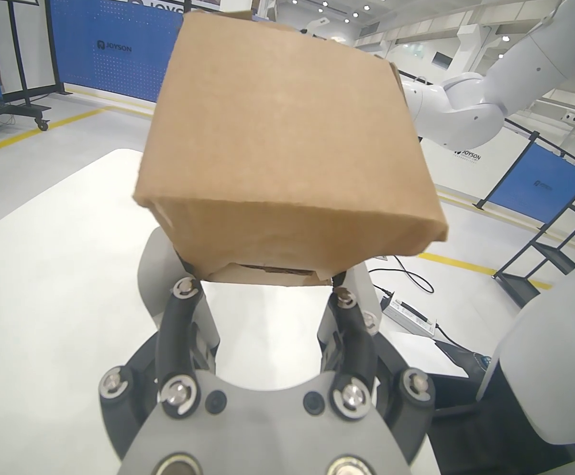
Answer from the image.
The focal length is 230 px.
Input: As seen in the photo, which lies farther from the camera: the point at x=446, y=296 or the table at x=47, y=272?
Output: the point at x=446, y=296
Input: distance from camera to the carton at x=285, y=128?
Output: 0.2 feet
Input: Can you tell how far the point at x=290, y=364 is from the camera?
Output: 0.9 feet
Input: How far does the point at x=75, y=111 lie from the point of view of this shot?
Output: 6.9 feet
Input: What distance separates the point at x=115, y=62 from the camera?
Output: 7.5 feet
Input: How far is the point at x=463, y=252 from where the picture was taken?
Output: 7.1 feet
